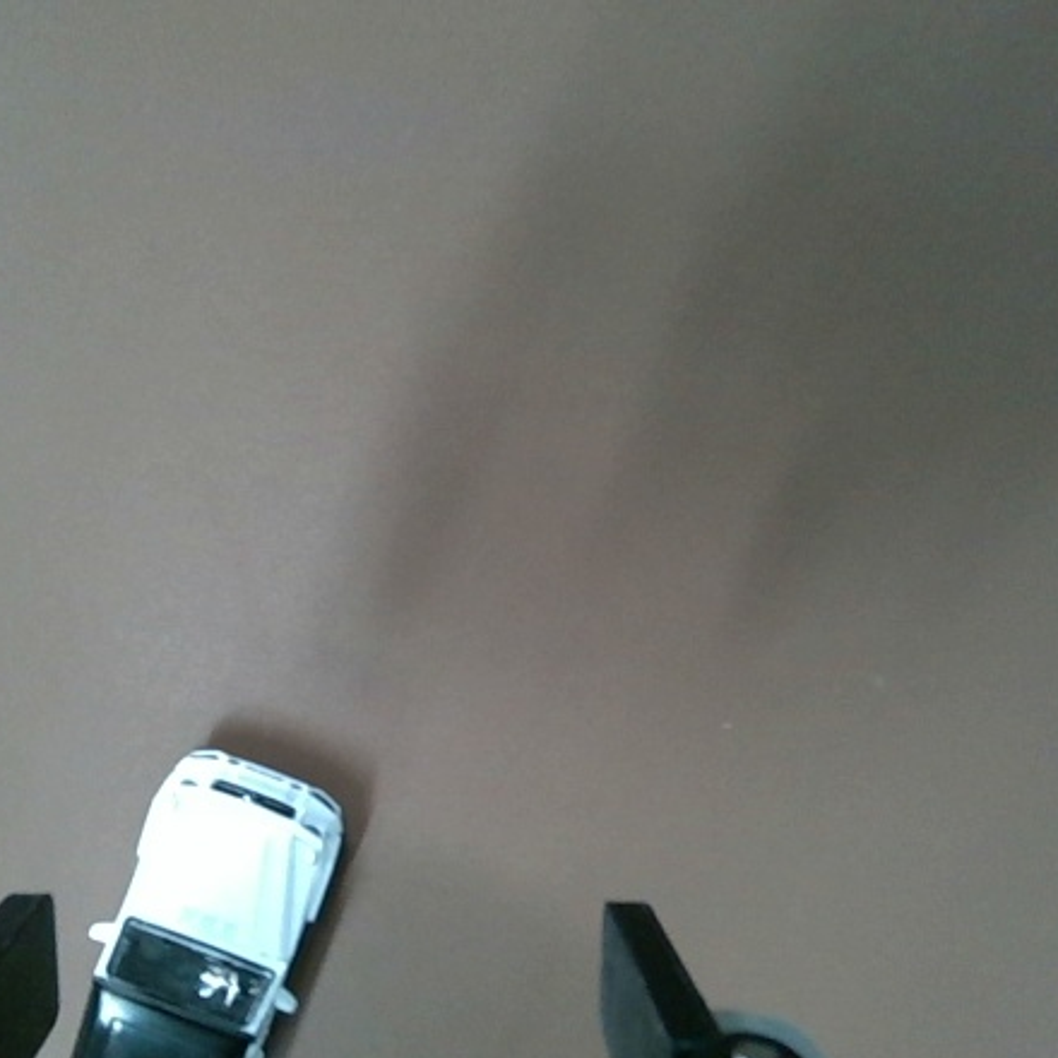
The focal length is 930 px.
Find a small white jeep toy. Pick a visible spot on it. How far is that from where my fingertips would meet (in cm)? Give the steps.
Where the fingertips would meet: pixel (336, 919), depth ~ 16.4 cm
Small white jeep toy: pixel (239, 840), depth ~ 24.5 cm
Forward = object depth - fingertip depth = 24.5 - 16.4 = 8.1 cm
Right of the fingertips ~ -3.1 cm
Down from the fingertips ~ 0.9 cm
Straight-line distance = sqrt(forward**2 + right**2 + down**2) = sqrt(8.1**2 + (-3.1)**2 + 0.9**2) = 8.7 cm
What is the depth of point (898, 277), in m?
0.226
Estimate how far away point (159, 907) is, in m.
0.248
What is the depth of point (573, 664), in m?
0.256
